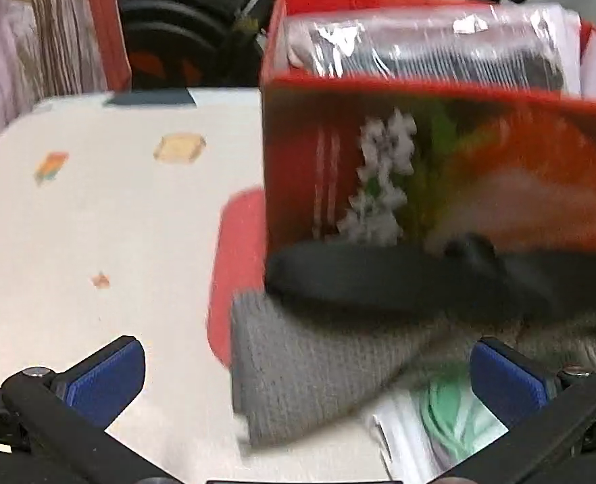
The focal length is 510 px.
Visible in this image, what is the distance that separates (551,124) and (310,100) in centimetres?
12.3

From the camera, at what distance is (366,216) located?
0.266 metres

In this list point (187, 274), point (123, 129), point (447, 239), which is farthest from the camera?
point (123, 129)

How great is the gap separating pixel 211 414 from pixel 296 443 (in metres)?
0.043

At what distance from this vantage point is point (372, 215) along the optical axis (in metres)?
0.265

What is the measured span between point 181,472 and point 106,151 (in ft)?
1.006

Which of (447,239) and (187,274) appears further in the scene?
(187,274)

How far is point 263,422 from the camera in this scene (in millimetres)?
202

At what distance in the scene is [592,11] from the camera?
82.2cm

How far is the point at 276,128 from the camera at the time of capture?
9.23 inches

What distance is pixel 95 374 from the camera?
0.351 ft

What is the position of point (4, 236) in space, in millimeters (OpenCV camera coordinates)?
(-213, -2, 323)

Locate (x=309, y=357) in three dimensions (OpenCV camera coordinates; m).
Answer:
(0.004, 0.046, 0.200)

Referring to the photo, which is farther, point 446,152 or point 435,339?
point 446,152

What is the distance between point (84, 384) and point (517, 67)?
15.94 inches

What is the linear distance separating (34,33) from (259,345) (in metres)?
0.482

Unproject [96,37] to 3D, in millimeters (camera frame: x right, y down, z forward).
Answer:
(-283, -282, 623)

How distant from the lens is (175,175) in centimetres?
39.0

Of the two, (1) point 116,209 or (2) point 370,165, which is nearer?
(2) point 370,165

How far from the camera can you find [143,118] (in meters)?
0.471

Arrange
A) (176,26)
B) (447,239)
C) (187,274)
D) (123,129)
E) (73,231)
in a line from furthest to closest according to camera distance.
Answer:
(176,26)
(123,129)
(73,231)
(187,274)
(447,239)

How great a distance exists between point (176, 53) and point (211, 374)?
0.744m

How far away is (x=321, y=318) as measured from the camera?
0.203 meters
